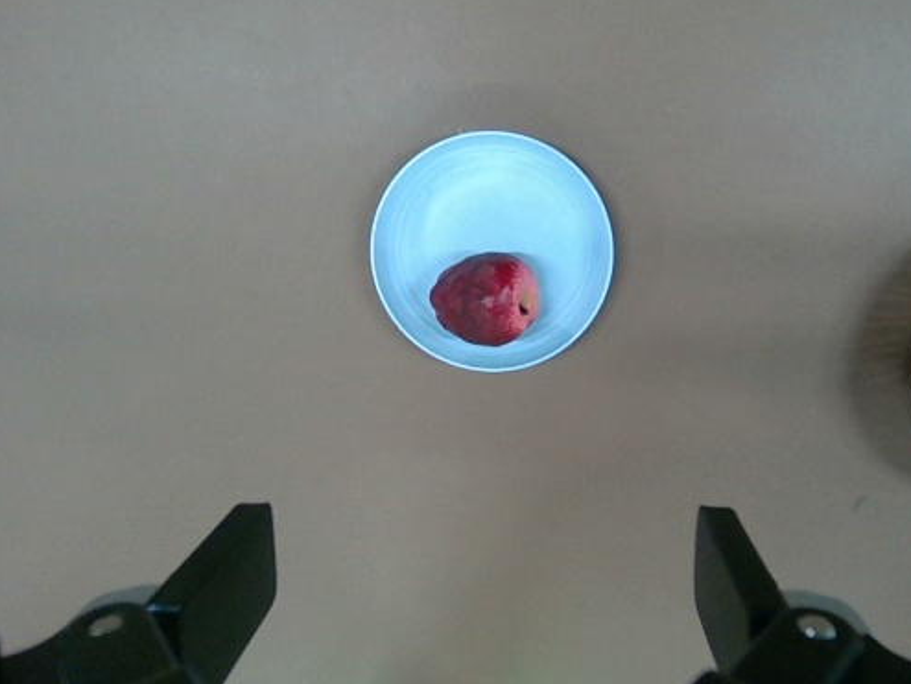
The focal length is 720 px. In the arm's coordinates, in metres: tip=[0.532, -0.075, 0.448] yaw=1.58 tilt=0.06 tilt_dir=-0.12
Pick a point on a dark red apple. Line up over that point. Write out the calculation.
Dark red apple: pixel (484, 297)
Going straight down, the gripper lands at: (520, 283)
Gap right in the image ≈ -0.029 m
Gap up in the image ≈ -0.010 m
Image right, in the arm's axes = (cos(yaw), sin(yaw)) = (cos(1.58), sin(1.58)) = (-0.009, 1.000)
Image up, in the arm's axes = (-sin(yaw), cos(yaw)) = (-1.000, -0.009)
Move = gap right · image right + gap up · image up = -0.029 · (-0.009, 1.000) + (-0.010) · (-1.000, -0.009) = (0.010, -0.029) m
Target = tip + move = (0.532, -0.075) + (0.010, -0.029) = (0.542, -0.104) m
Length of the move = √(0.010² + (-0.029)²) = 0.031 m
Already lined up (within 0.02 m)? 0.031 ≥ 0.02, so no
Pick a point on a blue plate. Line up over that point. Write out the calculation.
Blue plate: pixel (480, 192)
Going straight down, the gripper lands at: (520, 283)
Gap right in the image ≈ -0.033 m
Gap up in the image ≈ 0.069 m
Image right, in the arm's axes = (cos(yaw), sin(yaw)) = (cos(1.58), sin(1.58)) = (-0.009, 1.000)
Image up, in the arm's axes = (-sin(yaw), cos(yaw)) = (-1.000, -0.009)
Move = gap right · image right + gap up · image up = -0.033 · (-0.009, 1.000) + 0.069 · (-1.000, -0.009) = (-0.069, -0.034) m
Target = tip + move = (0.532, -0.075) + (-0.069, -0.034) = (0.463, -0.109) m
Length of the move = √((-0.069)² + (-0.034)²) = 0.077 m
Already lined up (within 0.02 m)? 0.077 ≥ 0.02, so no
